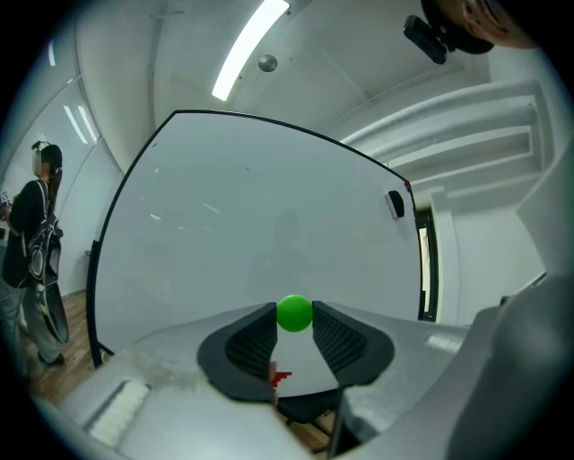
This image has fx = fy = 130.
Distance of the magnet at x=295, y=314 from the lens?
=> 10.1 cm
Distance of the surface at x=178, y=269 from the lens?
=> 25.5 cm
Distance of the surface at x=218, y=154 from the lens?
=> 34.9 cm
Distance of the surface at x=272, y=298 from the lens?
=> 29.3 cm
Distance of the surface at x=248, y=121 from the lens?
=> 41.1 cm
